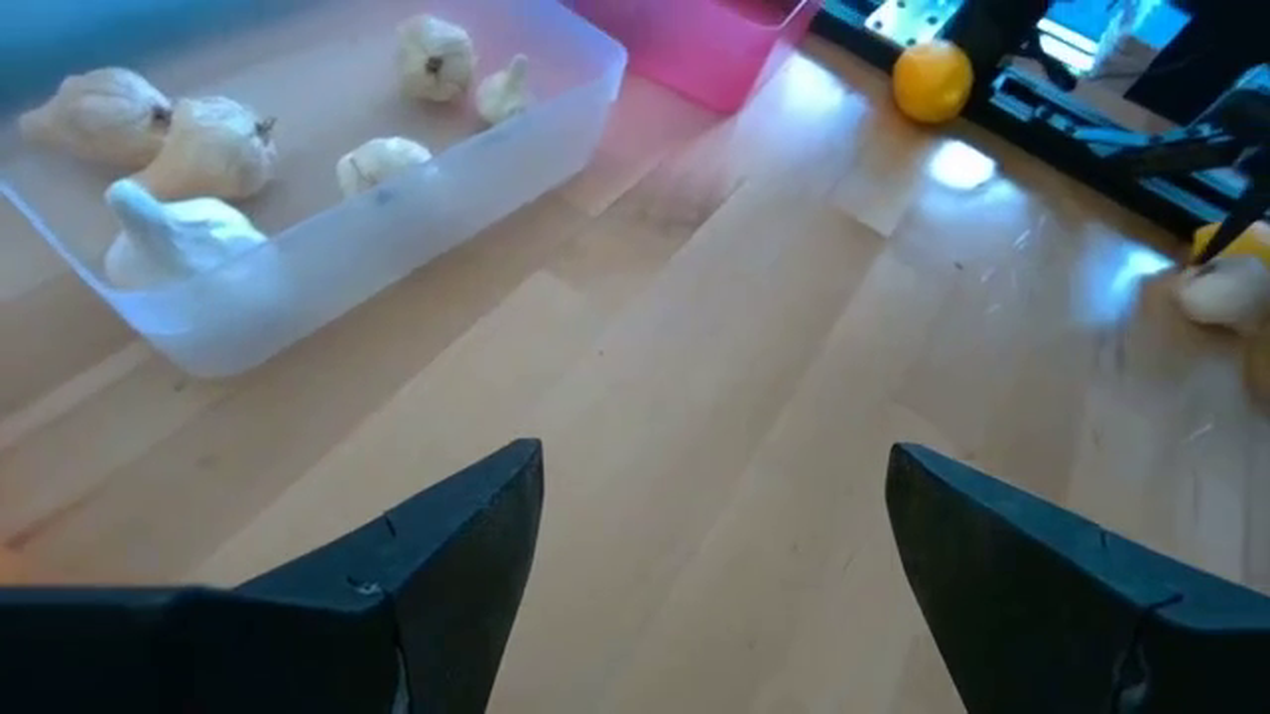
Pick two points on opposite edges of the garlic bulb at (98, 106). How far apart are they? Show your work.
Real size ~ 4.1 cm
Edge pixels: (83, 157), (110, 67)
Apparent size = sqrt((110 - 83)**2 + (157 - 67)**2) = 94 px
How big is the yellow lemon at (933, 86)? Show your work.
Real size ~ 5.7 cm
Edge pixels: (933, 40), (933, 121)
Apparent size = 121 - 40 = 81 px
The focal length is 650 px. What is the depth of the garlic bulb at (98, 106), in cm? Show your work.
Distance from the camera = focal length * real size / apparent size = 650 * 4.1 / 94 = 28.4 cm
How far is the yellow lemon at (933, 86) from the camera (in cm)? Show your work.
Distance from the camera = focal length * real size / apparent size = 650 * 5.7 / 81 = 45.7 cm
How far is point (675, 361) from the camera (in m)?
0.315
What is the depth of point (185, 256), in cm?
23.3
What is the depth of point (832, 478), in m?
0.299
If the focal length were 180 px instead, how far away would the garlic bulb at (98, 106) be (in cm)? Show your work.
Distance from the camera = focal length * real size / apparent size = 180 * 4.1 / 94 = 7.9 cm
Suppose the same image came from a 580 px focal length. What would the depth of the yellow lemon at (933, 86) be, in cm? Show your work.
Distance from the camera = focal length * real size / apparent size = 580 * 5.7 / 81 = 40.8 cm
